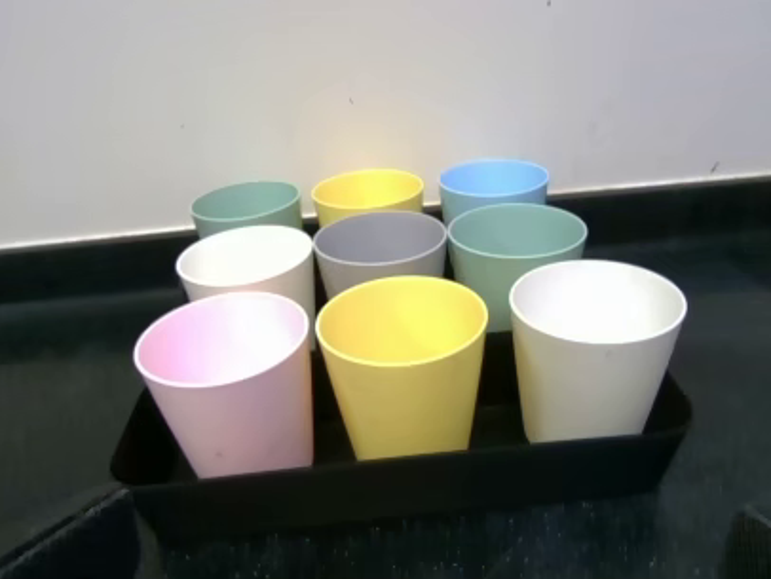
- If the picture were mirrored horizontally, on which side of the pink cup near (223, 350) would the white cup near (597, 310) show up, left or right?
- left
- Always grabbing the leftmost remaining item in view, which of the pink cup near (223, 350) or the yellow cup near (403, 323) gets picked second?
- the yellow cup
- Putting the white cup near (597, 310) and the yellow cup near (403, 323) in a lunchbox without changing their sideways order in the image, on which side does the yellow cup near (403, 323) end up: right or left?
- left
